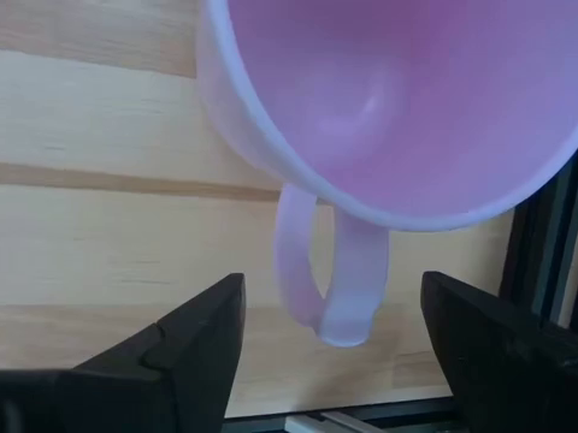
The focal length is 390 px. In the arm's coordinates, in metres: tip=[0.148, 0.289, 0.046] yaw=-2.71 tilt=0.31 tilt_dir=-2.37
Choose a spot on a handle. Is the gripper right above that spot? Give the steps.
Handle: pixel (338, 314)
Where the gripper would land: (333, 285)
Error right in the picture ≈ -0.005 m
Error up in the picture ≈ -0.001 m
Picture right, in the arm's axes = (cos(yaw), sin(yaw)) = (cos(-2.71), sin(-2.71)) = (-0.908, -0.418)
Picture up, in the arm's axes = (-sin(yaw), cos(yaw)) = (0.418, -0.908)
Move = error right × picture right + error up × picture up = -0.005 × (-0.908, -0.418) + (-0.001) × (0.418, -0.908) = (0.004, 0.003) m
Goal = tip + move = (0.148, 0.289) + (0.004, 0.003) = (0.152, 0.292) m
Length of the move = √(0.004² + 0.003²) = 0.005 m
Lined up (within 0.02 m)? 0.005 < 0.02, so yes
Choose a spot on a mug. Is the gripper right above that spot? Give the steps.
Mug: pixel (413, 106)
Where the gripper would land: (333, 285)
Error right in the picture ≈ 0.048 m
Error up in the picture ≈ 0.049 m
Picture right, in the arm's axes = (cos(yaw), sin(yaw)) = (cos(-2.71), sin(-2.71)) = (-0.908, -0.418)
Picture up, in the arm's axes = (-sin(yaw), cos(yaw)) = (0.418, -0.908)
Move = error right × picture right + error up × picture up = 0.048 × (-0.908, -0.418) + 0.049 × (0.418, -0.908) = (-0.023, -0.065) m
Goal = tip + move = (0.148, 0.289) + (-0.023, -0.065) = (0.125, 0.224) m
Length of the move = √((-0.023)² + (-0.065)²) = 0.069 m
Lined up (within 0.02 m)? 0.069 ≥ 0.02, so no
